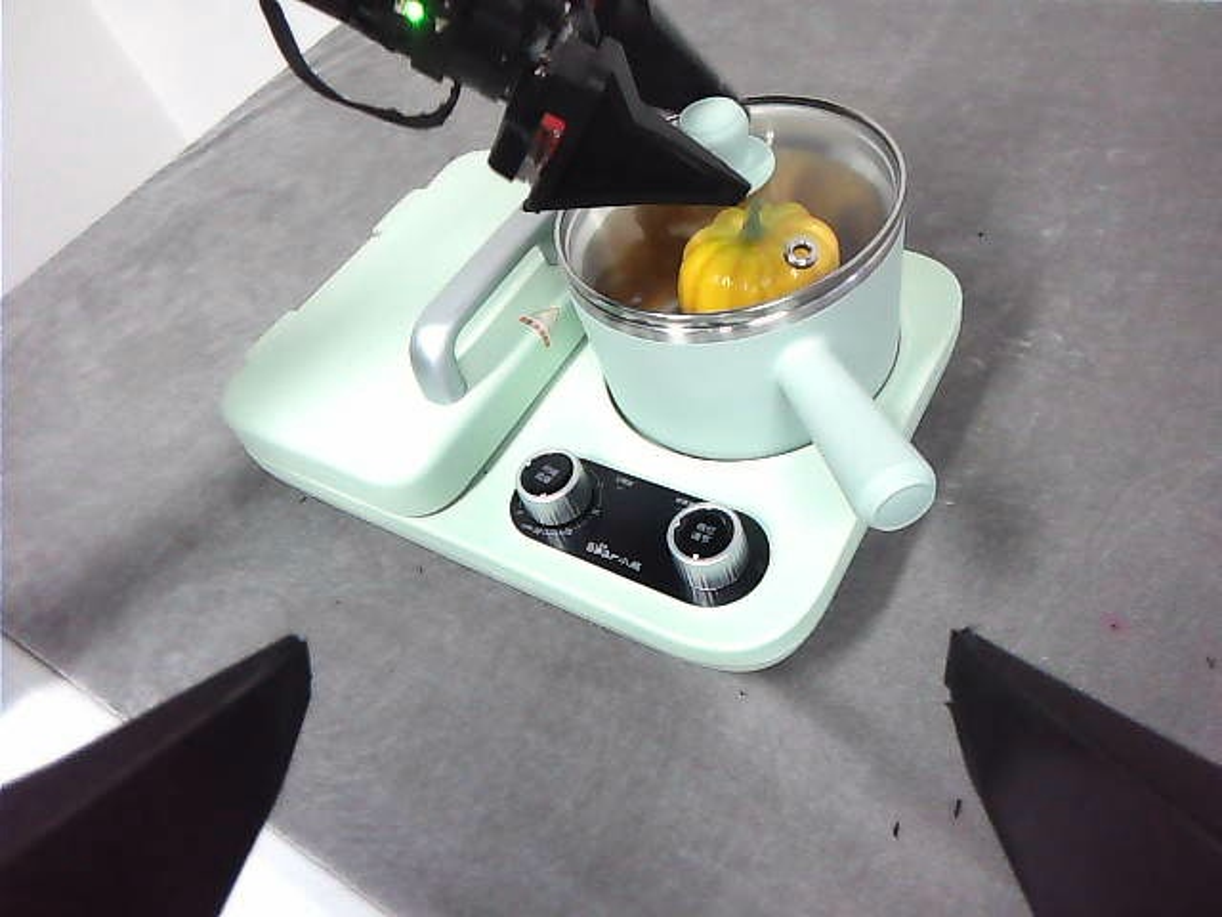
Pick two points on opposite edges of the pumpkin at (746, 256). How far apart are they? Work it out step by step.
True size ~ 8.2 cm
Endpoints: (676, 282), (830, 225)
Apparent size = sqrt((830 - 676)**2 + (282 - 225)**2) = 164 px
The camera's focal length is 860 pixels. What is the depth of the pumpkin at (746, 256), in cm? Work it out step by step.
Distance from the camera = focal length * true size / apparent size = 860 * 8.2 / 164 = 43.0 cm
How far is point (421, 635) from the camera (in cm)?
45.8
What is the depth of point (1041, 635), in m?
0.380
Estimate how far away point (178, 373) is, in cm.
65.6
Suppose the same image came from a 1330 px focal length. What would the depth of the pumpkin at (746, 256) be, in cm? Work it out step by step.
Distance from the camera = focal length * true size / apparent size = 1330 * 8.2 / 164 = 66.5 cm
